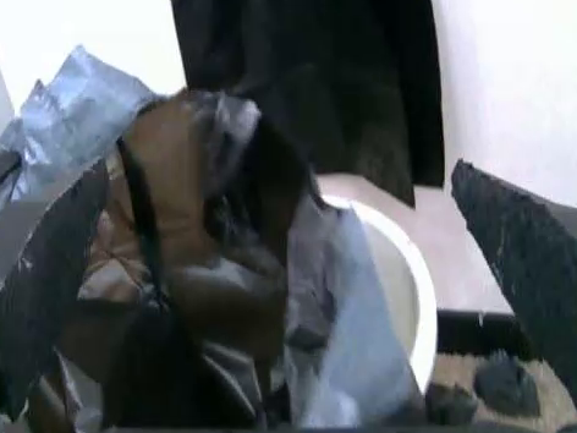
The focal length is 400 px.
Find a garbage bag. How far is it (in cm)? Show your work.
Position in the image: (279, 25)
Edges: (184, 61), (407, 13)
Size in pixels = √((407 - 184)² + (61 - 13)²) = 228 px
Real size ≈ 25.5 cm
Depth = focal length · real size / size in pixels = 400 · 25.5 / 228 = 44.7 cm
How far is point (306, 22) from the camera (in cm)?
47.3
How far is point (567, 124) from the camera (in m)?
0.411
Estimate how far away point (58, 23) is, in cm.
70.5
